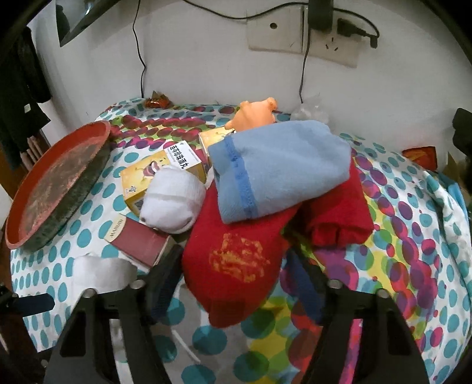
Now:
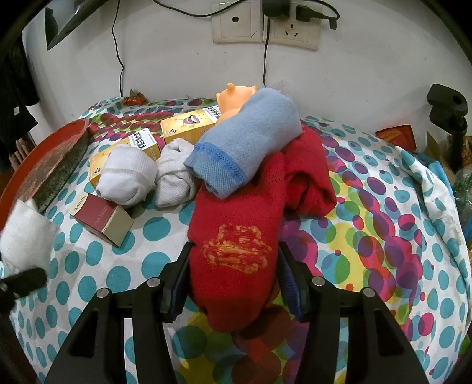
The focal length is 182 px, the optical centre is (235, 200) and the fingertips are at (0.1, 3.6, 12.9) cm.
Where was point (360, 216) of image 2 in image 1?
[392, 244]
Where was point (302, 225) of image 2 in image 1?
[347, 255]
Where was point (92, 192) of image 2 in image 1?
[130, 215]
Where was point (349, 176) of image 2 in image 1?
[383, 203]
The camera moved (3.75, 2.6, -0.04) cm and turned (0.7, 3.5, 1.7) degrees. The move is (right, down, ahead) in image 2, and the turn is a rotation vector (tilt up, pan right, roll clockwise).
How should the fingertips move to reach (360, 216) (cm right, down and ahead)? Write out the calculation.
Same point in image 1: (392, 244)
Lens distortion: too large to triangulate
Depth by eye: about 14.1 cm
Right of the camera: about 11.8 cm
Down from the camera: about 1.5 cm
Offset = (right, down, depth) - fingertips = (11.8, 1.5, 14.1) - (0.1, 3.6, 12.9) = (11.7, -2.1, 1.2) cm
Would the fingertips close on that exact spot? no
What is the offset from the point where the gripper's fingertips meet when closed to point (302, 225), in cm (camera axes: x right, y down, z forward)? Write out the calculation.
Same point in image 1: (347, 255)
Lens distortion: too large to triangulate
Depth by eye: about 13.9 cm
Right of the camera: about 5.4 cm
Down from the camera: about 2.0 cm
Offset = (right, down, depth) - fingertips = (5.4, 2.0, 13.9) - (0.1, 3.6, 12.9) = (5.3, -1.6, 1.0) cm
Would the fingertips close on that exact spot? no
